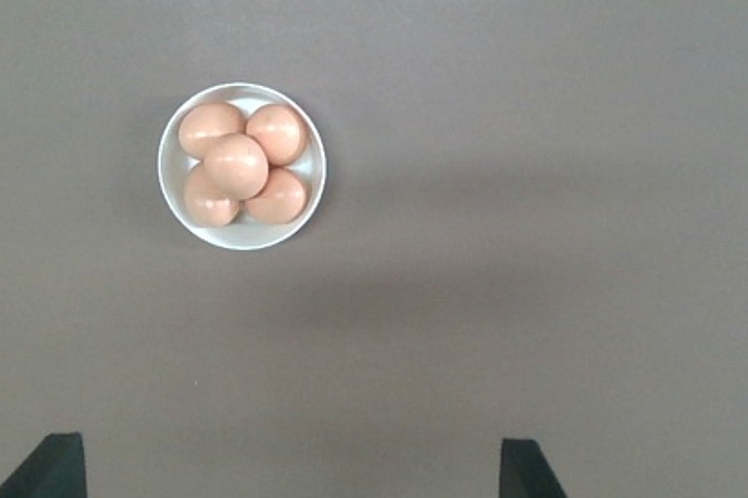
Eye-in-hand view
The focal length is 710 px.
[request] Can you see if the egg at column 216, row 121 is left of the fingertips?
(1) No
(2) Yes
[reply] (2) Yes
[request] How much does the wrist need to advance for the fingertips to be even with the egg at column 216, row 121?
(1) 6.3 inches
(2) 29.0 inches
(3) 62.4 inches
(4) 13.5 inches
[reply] (4) 13.5 inches
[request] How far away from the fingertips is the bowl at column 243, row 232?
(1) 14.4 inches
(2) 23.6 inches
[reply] (1) 14.4 inches
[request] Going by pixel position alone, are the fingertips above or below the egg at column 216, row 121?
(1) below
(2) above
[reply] (1) below
